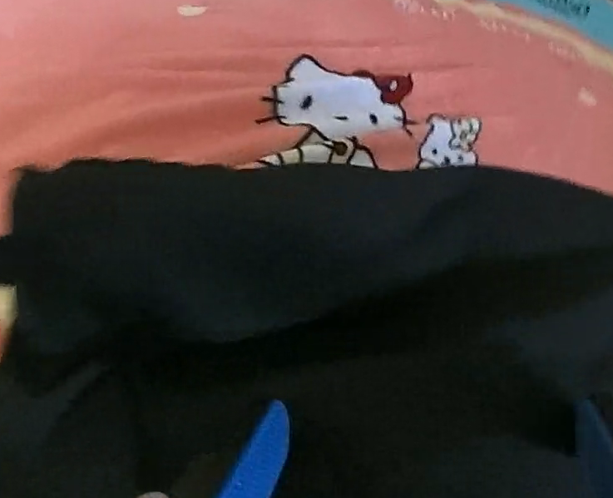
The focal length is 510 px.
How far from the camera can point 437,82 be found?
533 mm

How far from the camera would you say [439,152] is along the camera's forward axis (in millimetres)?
465

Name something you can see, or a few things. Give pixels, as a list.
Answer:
- large black garment [358, 248]

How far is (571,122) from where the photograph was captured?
56.5 centimetres

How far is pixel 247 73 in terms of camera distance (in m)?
0.46

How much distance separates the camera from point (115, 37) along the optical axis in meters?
0.46

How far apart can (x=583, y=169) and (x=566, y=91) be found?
17.8 cm

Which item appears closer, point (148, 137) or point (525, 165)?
point (148, 137)

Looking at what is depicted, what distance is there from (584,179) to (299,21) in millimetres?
370

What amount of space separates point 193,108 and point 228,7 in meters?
0.21

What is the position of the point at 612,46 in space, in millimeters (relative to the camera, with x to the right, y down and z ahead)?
(555, -397, 786)

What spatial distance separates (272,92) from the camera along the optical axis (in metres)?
0.44

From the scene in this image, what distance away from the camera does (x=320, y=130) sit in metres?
0.44

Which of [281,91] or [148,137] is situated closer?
[148,137]

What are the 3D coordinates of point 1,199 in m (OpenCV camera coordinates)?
(-0.219, -0.035, 0.313)

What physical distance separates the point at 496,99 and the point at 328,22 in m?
0.22

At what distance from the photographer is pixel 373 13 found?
1.984 ft
